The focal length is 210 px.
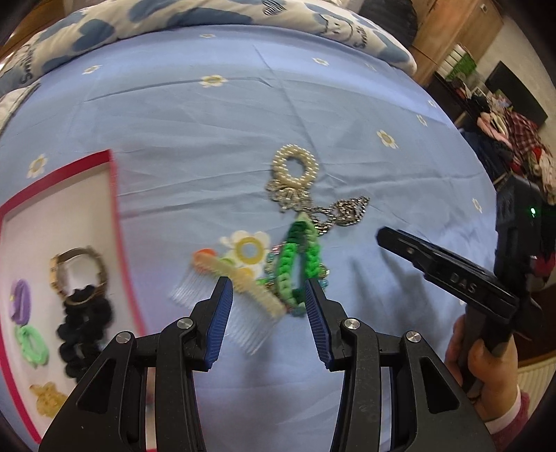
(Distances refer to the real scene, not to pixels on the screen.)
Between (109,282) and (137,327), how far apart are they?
0.151 ft

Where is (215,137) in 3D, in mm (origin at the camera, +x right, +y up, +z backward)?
(-63, 111, -237)

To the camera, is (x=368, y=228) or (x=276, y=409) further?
(x=368, y=228)

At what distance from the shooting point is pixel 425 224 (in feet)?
0.85

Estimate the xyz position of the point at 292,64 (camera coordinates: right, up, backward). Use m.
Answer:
(0.054, 0.373, -0.380)

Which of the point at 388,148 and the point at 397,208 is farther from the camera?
the point at 388,148

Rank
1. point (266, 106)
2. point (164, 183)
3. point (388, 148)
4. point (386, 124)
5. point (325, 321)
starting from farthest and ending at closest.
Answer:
1. point (386, 124)
2. point (388, 148)
3. point (266, 106)
4. point (164, 183)
5. point (325, 321)

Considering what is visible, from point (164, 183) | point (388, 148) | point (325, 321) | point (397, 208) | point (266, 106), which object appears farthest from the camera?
point (388, 148)

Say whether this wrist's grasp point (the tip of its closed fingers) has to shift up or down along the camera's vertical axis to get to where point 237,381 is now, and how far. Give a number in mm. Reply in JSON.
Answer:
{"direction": "down", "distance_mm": 83}

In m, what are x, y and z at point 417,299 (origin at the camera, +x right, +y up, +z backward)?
(0.178, -0.083, -0.200)

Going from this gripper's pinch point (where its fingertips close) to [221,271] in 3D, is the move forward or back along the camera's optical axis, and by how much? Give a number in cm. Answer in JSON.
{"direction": "forward", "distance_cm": 3.6}

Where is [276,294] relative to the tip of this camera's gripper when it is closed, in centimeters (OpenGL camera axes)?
(0.7, -1.8, -3.9)

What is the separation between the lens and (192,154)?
220mm

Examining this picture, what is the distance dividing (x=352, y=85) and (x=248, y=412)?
2.020ft

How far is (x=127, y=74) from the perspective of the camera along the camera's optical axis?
26.7 centimetres

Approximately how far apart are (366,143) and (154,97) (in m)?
0.35

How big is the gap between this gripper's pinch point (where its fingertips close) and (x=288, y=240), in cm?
6.5

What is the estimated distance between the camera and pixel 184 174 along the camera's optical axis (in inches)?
8.18

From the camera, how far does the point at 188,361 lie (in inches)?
2.51

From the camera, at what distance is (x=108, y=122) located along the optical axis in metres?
0.21

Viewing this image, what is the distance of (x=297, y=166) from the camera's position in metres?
0.24

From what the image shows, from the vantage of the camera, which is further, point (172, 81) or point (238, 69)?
point (238, 69)

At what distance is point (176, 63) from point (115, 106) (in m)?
0.17

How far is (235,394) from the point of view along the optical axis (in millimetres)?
128

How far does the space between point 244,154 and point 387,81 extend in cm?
68.0

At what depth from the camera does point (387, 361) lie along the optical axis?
0.06m
